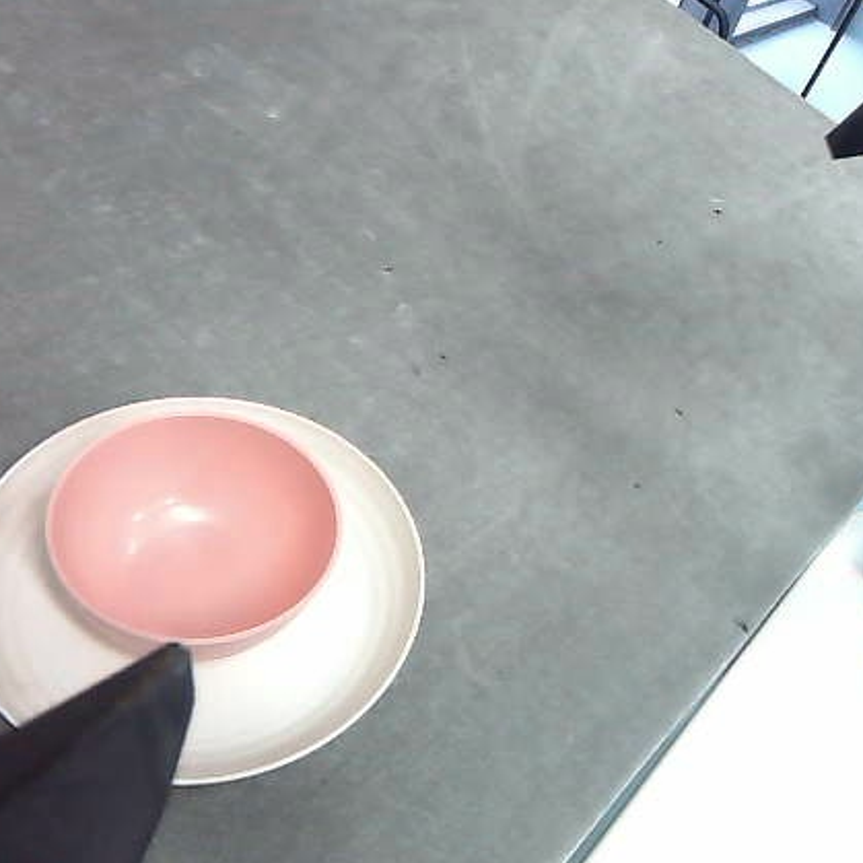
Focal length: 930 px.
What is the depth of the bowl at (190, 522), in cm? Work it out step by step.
Actual size ≈ 11.5 cm
Opposite edges: (191, 415), (191, 645)
Size in pixels = 645 - 415 = 230 px
Depth = focal length · actual size / size in pixels = 930 · 11.5 / 230 = 46.5 cm
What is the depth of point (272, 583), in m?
0.459
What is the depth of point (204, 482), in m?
0.478
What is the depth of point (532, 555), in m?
0.526
